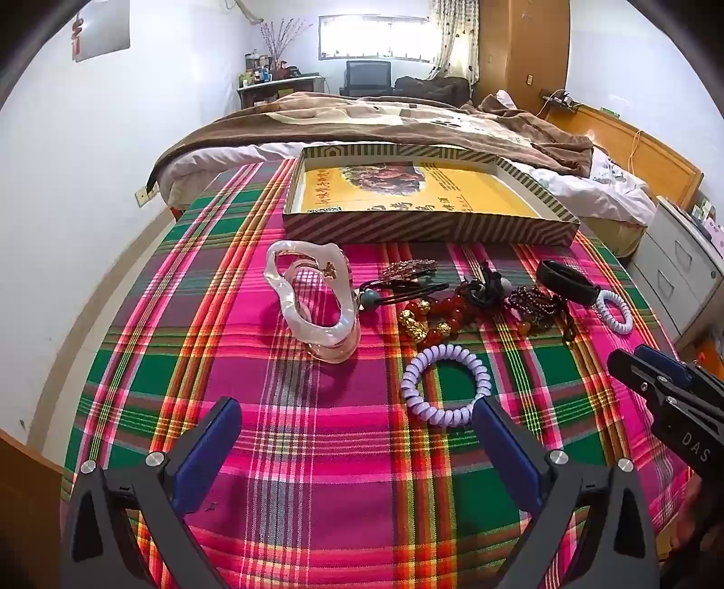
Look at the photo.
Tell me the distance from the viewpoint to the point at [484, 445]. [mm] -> around 93 mm
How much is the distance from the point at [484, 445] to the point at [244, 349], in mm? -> around 147 mm
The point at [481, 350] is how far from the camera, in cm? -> around 17 cm
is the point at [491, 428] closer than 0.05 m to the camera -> no
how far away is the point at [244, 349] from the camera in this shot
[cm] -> around 17 cm
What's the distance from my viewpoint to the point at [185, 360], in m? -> around 0.16 m
